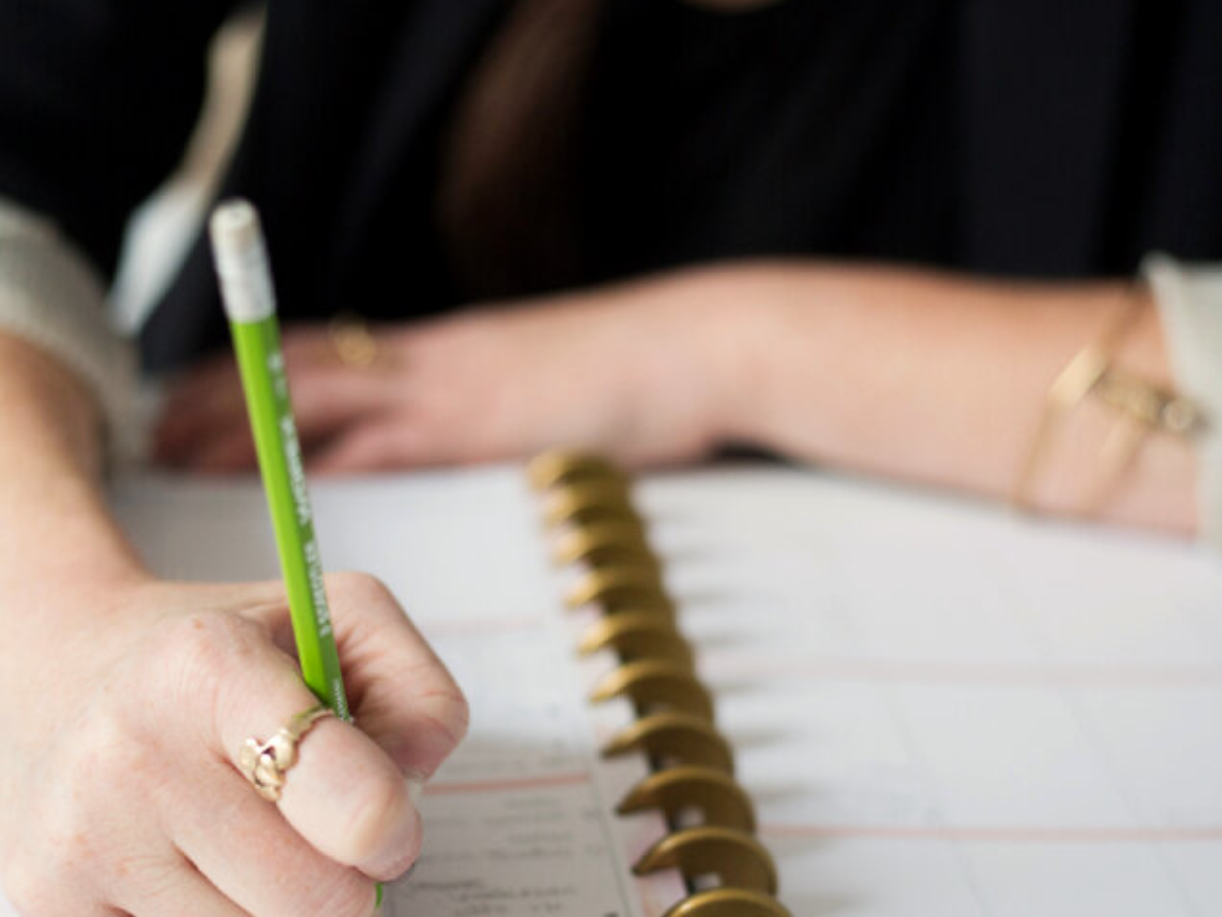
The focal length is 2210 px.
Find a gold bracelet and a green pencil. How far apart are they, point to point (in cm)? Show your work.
Gold bracelet: pixel (1115, 396), depth ≈ 52.3 cm
Green pencil: pixel (282, 459), depth ≈ 33.7 cm
Offset across the image ≈ 18.3 cm
Depth offset = 52.3 - 33.7 = 18.6 cm
Straight-line distance = √(offset across the image² + depth offset²) = √(18.3² + 18.6²) = 26.1 cm
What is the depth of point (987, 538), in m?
0.534
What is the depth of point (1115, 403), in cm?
52.4
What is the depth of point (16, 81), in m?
0.550
